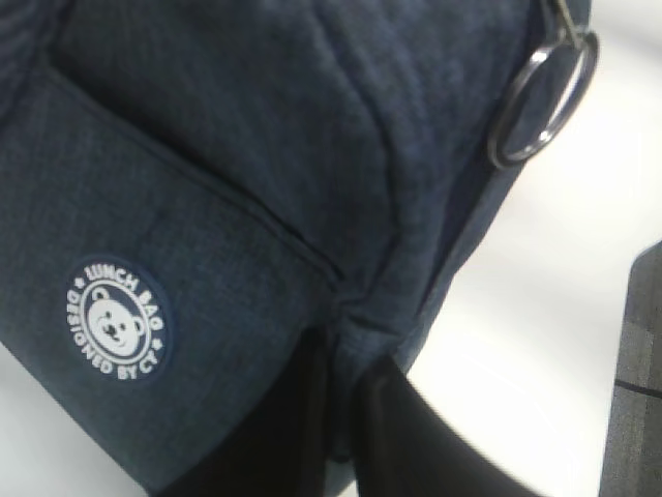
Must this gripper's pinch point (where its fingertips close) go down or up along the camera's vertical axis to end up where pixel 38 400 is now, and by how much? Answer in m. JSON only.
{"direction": "down", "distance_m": 0.034}

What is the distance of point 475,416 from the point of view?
23.5 cm

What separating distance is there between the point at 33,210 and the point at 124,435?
0.068m

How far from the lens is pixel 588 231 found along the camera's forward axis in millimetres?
318

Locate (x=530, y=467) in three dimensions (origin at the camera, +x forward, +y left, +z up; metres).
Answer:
(0.228, -0.088, -0.105)

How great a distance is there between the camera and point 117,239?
0.135 meters

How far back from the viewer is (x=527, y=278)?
11.29 inches

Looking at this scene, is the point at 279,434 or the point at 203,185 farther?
the point at 203,185

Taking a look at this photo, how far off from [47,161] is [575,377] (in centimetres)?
25.1

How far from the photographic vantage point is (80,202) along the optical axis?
0.139 meters

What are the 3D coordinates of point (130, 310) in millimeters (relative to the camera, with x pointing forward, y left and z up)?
(133, 52, -20)

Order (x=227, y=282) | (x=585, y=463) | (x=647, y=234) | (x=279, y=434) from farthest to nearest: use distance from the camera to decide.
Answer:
1. (x=647, y=234)
2. (x=585, y=463)
3. (x=227, y=282)
4. (x=279, y=434)

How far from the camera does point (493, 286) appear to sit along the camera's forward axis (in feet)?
0.914

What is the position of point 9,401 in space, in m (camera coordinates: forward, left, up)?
(0.198, 0.124, -0.065)

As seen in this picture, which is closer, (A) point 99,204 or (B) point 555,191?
(A) point 99,204

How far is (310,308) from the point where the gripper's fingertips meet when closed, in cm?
1.6

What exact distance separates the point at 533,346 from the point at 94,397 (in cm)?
20.8

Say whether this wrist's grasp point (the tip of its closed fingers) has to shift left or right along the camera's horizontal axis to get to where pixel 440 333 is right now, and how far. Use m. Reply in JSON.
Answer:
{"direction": "right", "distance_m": 0.052}

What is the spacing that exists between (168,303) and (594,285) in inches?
9.99

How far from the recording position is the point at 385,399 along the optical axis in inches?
3.44

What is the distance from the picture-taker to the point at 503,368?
25.3 centimetres

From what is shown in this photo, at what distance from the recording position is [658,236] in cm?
32.9

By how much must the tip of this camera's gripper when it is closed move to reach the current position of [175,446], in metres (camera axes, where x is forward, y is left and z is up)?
(0.015, 0.043, -0.025)

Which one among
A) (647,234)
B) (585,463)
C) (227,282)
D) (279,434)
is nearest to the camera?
(279,434)

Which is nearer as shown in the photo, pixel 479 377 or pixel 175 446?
pixel 175 446

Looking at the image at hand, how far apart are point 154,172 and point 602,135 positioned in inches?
13.71

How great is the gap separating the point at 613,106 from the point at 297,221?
371 mm
